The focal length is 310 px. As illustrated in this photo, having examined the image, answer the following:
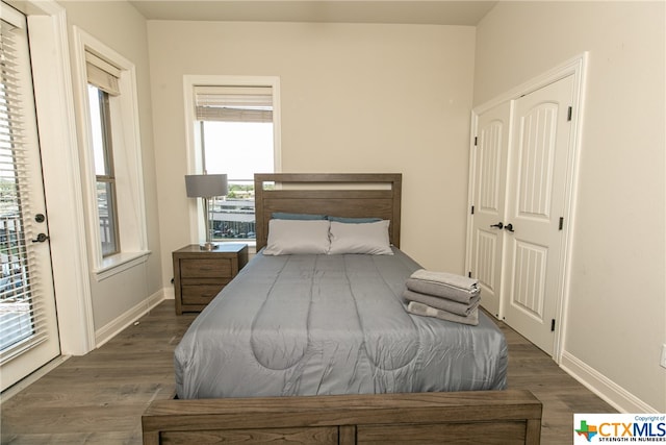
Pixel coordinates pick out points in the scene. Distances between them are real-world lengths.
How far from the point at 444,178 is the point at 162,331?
318 cm

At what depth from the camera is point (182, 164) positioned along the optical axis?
3.36 m

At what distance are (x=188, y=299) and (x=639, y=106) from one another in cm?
358

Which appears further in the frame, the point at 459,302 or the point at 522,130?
the point at 522,130

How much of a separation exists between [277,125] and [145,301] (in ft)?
7.34

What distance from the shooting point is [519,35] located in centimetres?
262

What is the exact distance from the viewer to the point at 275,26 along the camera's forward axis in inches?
127

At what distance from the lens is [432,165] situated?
11.4ft

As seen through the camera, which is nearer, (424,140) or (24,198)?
(24,198)

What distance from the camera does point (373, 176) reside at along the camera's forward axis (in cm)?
336

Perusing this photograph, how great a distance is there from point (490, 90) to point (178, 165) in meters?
3.31

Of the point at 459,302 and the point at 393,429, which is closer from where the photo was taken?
the point at 393,429

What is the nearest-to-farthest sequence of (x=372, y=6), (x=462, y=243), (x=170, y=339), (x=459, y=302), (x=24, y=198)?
(x=459, y=302), (x=24, y=198), (x=170, y=339), (x=372, y=6), (x=462, y=243)

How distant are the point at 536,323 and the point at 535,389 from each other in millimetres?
688

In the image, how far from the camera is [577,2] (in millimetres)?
2049

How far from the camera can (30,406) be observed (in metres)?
1.72

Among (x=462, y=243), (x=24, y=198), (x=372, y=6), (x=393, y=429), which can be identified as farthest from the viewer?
(x=462, y=243)

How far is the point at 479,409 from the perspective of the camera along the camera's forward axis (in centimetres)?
121

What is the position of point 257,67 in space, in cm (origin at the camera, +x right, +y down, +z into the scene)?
(-79, -163, 327)

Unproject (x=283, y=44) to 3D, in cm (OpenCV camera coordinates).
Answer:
(-52, -186, 325)

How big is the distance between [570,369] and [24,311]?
11.8 feet

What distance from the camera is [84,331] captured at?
89.7 inches

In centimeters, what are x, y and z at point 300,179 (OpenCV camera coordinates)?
(-35, -46, 336)
